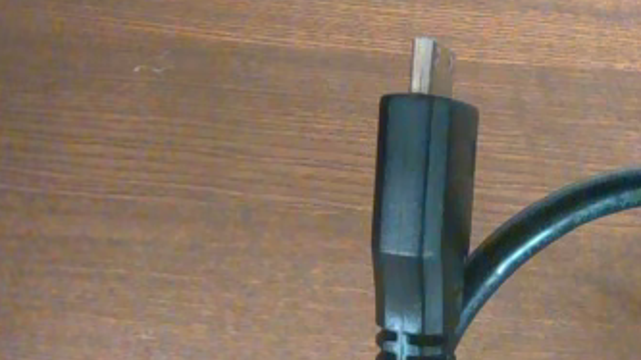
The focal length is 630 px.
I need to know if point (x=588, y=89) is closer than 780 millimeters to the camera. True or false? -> True.
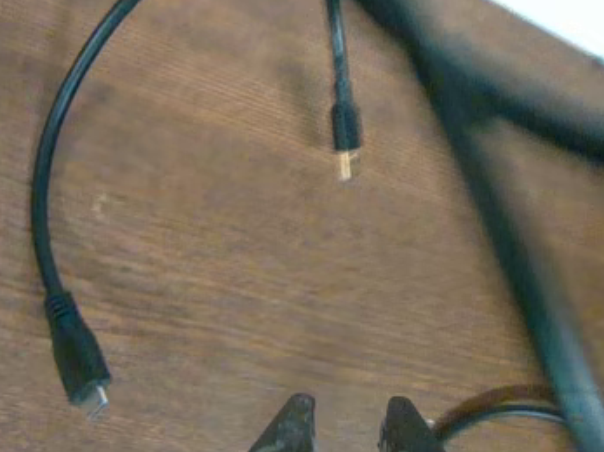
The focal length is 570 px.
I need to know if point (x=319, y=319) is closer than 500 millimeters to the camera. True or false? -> True.
